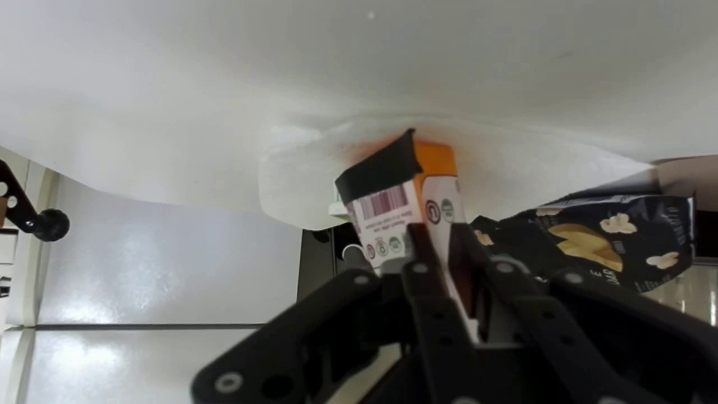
pixel (621, 203) vs pixel (605, 57), which is further away
Tell me briefly.
Probably pixel (621, 203).

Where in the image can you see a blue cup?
There isn't a blue cup in this view.

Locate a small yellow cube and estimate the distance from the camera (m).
I don't see the small yellow cube anywhere in the frame.

What is the distance between the camera and pixel (454, 280)? Answer in m. Tell me briefly.
Depth: 0.160 m.

At which pixel can you see a packet, and how far away, in m?
(387, 214), 0.181 m

